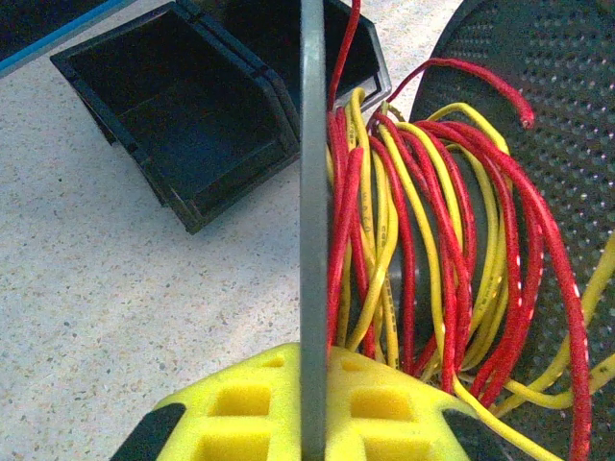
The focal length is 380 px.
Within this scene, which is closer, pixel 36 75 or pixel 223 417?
pixel 223 417

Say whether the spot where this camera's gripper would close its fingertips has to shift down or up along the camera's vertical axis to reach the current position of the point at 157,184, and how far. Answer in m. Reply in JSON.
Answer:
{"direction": "up", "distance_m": 0.067}

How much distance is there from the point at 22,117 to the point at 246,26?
0.819 feet

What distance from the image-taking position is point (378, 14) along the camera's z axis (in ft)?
1.535

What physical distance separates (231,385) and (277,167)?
0.879 ft

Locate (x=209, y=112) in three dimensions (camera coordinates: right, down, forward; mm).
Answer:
(-100, -119, 379)

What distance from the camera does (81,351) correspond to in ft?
0.918

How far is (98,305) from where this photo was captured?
295mm

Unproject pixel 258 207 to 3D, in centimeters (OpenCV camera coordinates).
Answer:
(-4.5, -2.0, 34.0)

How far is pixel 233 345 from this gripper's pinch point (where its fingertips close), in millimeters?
210

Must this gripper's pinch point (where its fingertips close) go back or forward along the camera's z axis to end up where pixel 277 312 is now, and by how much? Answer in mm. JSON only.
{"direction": "forward", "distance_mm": 207}

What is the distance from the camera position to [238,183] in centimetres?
31.3

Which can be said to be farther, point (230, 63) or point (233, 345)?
point (230, 63)

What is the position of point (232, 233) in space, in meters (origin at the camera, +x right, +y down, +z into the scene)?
(-0.066, 0.003, 0.328)

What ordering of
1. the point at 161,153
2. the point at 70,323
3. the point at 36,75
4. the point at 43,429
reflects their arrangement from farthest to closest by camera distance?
the point at 36,75, the point at 161,153, the point at 70,323, the point at 43,429

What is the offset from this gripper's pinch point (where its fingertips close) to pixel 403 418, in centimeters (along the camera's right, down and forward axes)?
(1.6, 0.0, -2.6)

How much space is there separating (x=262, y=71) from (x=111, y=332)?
0.783 ft

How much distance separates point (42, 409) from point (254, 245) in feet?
0.630

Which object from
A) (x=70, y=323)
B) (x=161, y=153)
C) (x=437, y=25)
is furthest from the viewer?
(x=437, y=25)

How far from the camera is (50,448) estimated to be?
0.828ft

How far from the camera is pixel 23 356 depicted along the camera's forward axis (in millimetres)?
276

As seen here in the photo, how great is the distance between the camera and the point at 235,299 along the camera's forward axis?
303 mm

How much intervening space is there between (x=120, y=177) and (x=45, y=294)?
0.387 ft

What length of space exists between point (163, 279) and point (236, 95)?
17.0 cm

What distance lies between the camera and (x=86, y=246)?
0.316m

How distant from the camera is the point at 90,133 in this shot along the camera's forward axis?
0.367 meters

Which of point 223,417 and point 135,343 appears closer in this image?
point 223,417
